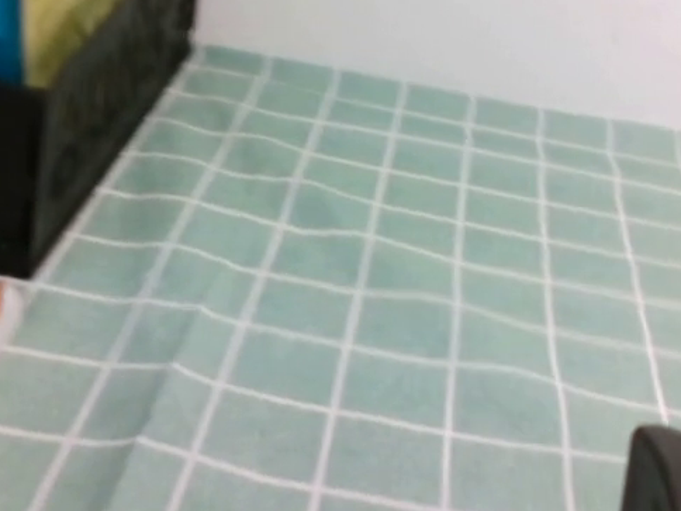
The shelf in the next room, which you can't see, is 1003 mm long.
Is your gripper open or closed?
Can't tell from this view.
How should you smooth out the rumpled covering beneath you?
Pull its edges gently outward.
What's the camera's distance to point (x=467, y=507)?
0.326 m.
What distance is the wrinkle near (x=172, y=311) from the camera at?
0.380 m.
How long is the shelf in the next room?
The shelf in the next room is 1003 mm long.
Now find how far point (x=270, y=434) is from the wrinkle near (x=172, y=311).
0.079 m.
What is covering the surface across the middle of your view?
It is a cloth or sheet with a checked pattern of pale lines.
